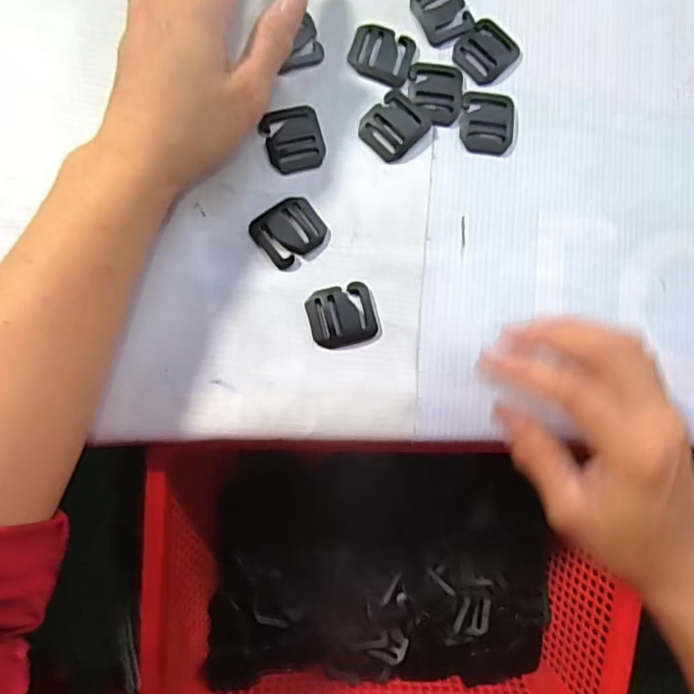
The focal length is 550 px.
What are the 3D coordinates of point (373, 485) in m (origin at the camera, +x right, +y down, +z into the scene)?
(0.020, 0.104, 0.411)

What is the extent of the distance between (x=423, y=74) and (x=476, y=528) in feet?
1.025

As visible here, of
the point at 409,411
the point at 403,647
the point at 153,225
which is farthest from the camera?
the point at 403,647

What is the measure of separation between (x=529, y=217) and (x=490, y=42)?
10.5 cm

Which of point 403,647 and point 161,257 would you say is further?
point 403,647

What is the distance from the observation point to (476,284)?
0.998 feet

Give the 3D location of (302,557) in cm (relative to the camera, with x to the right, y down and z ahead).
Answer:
(-3.2, 15.4, 40.4)

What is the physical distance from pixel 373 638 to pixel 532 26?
41.6 centimetres

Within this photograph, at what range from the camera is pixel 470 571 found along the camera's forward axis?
0.404m

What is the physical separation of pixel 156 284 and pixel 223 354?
0.049 m

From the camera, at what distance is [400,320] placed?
298 mm

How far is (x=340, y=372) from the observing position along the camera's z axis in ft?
0.947

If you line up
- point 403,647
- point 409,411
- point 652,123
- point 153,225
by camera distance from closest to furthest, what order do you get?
point 153,225
point 409,411
point 652,123
point 403,647

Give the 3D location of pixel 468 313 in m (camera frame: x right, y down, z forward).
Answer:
(0.067, -0.018, 0.301)

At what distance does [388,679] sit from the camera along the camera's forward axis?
1.314ft

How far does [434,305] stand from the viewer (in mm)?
300

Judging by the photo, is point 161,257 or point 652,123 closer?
point 161,257

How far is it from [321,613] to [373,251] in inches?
10.38

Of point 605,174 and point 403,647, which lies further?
point 403,647

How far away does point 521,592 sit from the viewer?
40.8cm

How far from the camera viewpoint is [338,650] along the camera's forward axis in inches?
15.52

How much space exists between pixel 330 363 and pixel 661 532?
0.554 ft

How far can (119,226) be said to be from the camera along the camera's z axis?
0.797 ft
